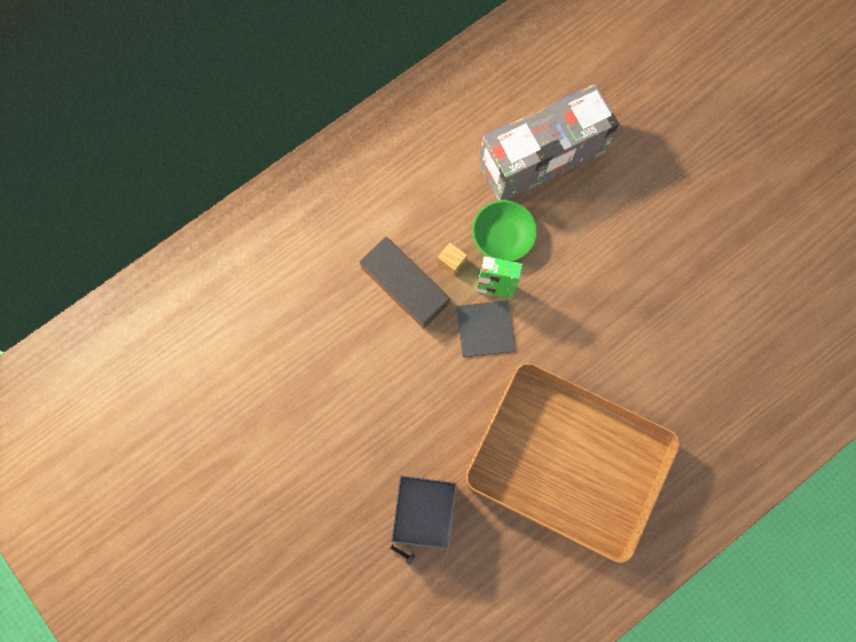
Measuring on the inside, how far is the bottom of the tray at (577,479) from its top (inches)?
approx. 1.8 inches
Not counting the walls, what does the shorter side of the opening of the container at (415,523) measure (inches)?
approx. 2.7 inches
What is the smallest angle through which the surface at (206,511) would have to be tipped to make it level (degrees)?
approx. 0 degrees
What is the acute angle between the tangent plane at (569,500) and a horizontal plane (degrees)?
approx. 0 degrees
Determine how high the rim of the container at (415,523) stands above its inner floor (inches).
approx. 2.6 inches
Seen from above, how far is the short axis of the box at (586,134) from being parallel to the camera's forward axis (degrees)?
approx. 27 degrees
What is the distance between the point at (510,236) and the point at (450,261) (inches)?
approx. 3.9 inches
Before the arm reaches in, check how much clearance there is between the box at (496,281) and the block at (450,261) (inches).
approx. 1.2 inches
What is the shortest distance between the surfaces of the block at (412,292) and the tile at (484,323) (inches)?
approx. 0.4 inches
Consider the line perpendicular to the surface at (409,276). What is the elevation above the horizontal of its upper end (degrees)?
approx. 90 degrees
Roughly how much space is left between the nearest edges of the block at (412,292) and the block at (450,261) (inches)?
approx. 1.2 inches
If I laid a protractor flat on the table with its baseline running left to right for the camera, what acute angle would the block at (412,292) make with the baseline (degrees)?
approx. 45 degrees
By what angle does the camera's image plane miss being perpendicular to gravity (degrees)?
approx. 12 degrees
